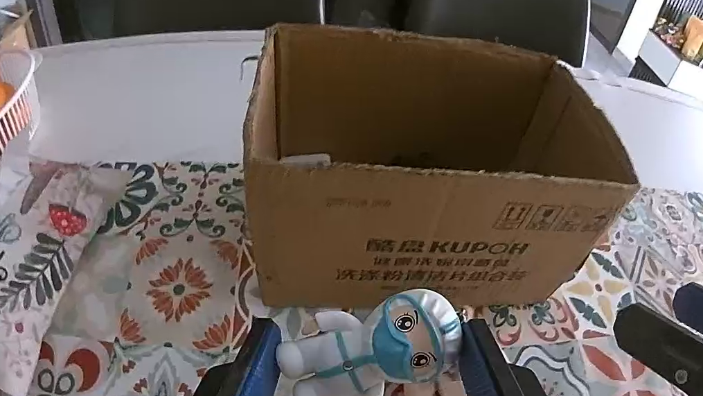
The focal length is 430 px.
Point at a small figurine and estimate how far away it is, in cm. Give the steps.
Position in the image: (410, 337)
Opposite edges: (282, 373), (461, 329)
Apparent span = sqrt((461 - 282)^2 + (373 - 329)^2) = 184 px
Real span ≈ 4.9 cm
Depth = focal length * real span / apparent span = 430 * 4.9 / 184 = 11.5 cm
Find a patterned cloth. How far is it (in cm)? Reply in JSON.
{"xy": [164, 299], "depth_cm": 30.2}
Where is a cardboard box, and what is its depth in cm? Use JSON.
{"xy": [476, 174], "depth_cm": 20.9}
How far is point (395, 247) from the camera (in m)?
0.255
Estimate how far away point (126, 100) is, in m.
0.452
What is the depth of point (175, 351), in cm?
27.6
